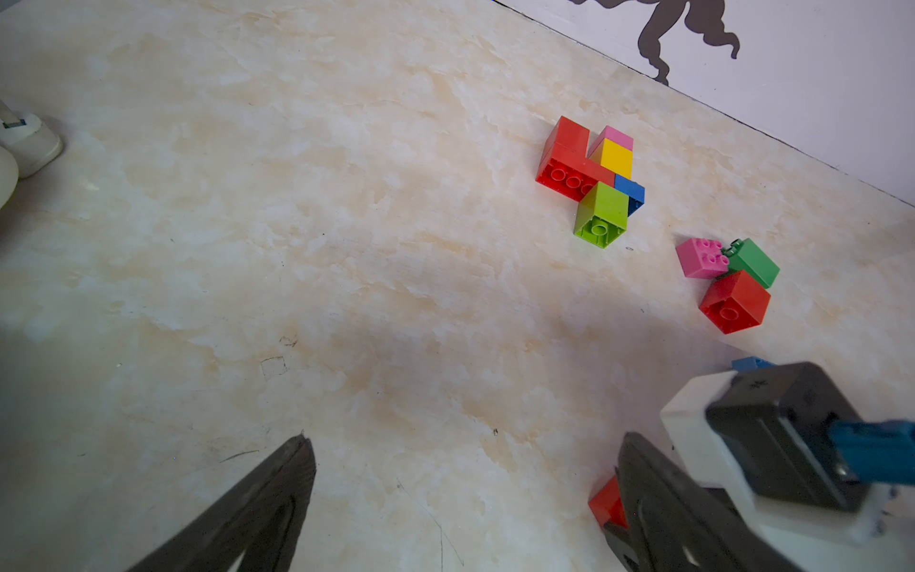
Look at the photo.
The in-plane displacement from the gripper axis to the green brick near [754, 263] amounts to 10.8 inches to the right and 1.5 inches down.
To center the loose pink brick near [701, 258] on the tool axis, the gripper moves 8.9 inches to the right and 1.4 inches down.
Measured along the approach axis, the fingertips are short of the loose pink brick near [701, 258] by 8.4 inches.
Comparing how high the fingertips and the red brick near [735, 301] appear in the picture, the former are lower.
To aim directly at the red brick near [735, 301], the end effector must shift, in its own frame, down.
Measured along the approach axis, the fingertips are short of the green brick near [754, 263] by 8.2 inches.
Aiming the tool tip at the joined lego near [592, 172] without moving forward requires 4.6 inches to the right and 1.3 inches up.
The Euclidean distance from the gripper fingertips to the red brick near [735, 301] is 12.0 inches.
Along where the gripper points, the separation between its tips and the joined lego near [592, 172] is 9.2 inches.
